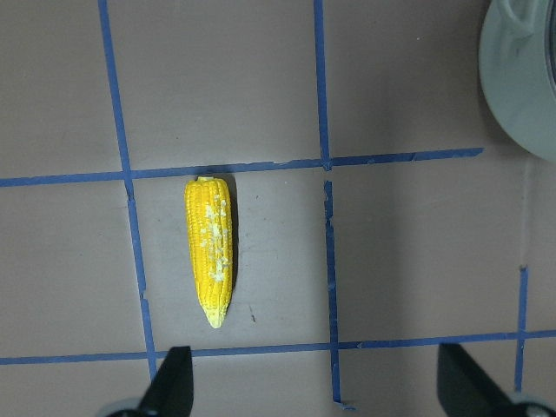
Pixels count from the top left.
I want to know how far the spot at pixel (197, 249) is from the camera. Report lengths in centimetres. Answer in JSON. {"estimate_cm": 46.4}
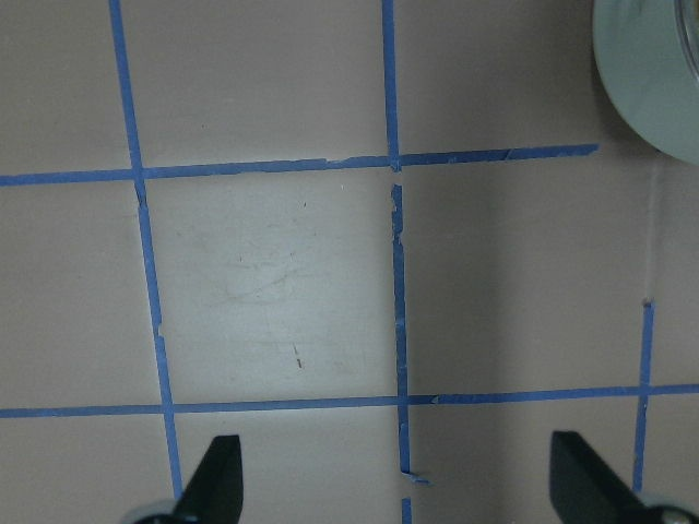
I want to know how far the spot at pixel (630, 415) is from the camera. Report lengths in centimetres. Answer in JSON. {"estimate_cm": 50.7}
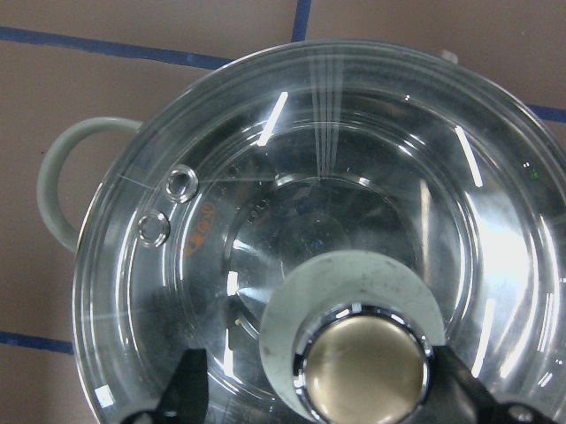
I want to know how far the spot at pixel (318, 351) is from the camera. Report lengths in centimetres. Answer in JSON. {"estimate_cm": 12.7}
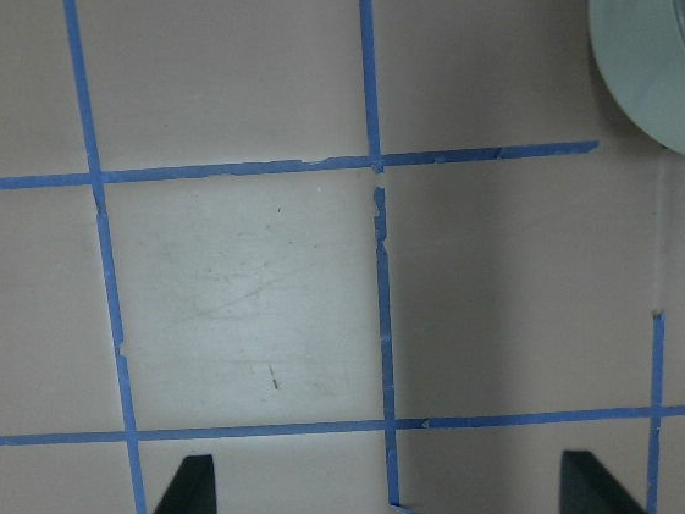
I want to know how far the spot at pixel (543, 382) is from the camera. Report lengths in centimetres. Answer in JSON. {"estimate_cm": 50.3}
